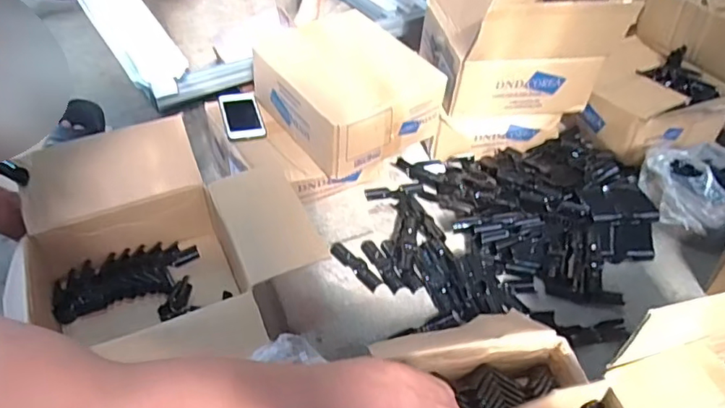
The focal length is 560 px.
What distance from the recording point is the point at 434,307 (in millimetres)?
983

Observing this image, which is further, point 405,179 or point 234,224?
point 405,179

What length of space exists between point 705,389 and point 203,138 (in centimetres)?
105.6

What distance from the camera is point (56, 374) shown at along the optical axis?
37.9 cm

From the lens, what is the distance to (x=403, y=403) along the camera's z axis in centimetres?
56.3

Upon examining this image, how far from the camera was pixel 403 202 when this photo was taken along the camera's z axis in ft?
3.858

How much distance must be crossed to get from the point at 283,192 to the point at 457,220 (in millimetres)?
361

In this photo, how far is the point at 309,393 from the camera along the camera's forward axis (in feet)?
1.604

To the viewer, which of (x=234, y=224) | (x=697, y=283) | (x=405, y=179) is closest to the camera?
(x=234, y=224)

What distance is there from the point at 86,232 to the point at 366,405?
678mm

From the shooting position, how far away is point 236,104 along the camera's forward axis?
1217 mm

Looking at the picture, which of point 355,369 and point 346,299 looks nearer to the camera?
point 355,369

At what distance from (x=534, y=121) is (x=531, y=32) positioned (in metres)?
0.239

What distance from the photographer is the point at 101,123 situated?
1079mm

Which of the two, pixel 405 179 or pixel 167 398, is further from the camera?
pixel 405 179

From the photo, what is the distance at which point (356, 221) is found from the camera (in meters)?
1.154

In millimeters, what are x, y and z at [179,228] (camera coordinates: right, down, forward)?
(-348, 48, 1050)

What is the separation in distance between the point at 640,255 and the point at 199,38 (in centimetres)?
133.5

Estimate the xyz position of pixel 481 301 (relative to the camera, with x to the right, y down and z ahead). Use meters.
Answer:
(0.204, 0.168, 0.967)

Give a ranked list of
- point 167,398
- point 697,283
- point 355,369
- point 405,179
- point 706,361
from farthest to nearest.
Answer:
point 405,179, point 697,283, point 706,361, point 355,369, point 167,398

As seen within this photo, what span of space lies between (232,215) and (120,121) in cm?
64.1

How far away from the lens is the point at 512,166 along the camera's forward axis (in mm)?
1204

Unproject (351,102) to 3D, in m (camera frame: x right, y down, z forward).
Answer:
(-0.020, -0.183, 1.013)
